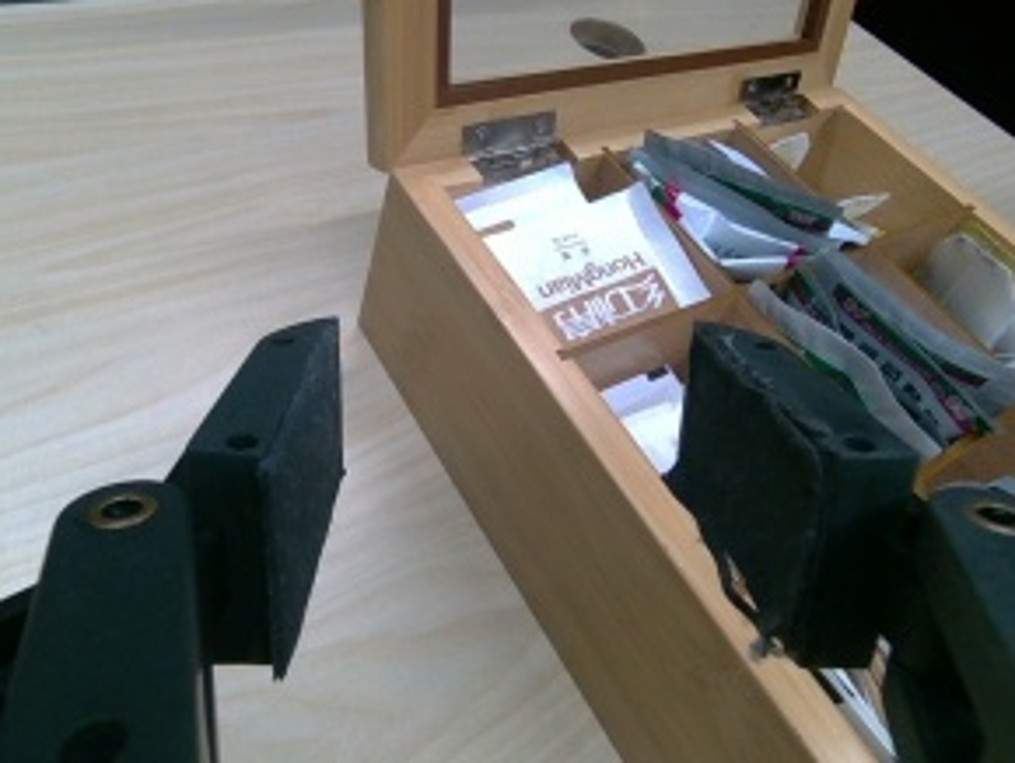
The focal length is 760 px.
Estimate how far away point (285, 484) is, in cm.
7.8
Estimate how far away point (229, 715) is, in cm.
19.6
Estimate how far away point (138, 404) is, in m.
0.246
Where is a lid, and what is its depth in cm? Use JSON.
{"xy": [474, 54], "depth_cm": 24.8}
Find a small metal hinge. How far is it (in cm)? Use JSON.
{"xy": [509, 148], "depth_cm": 25.2}
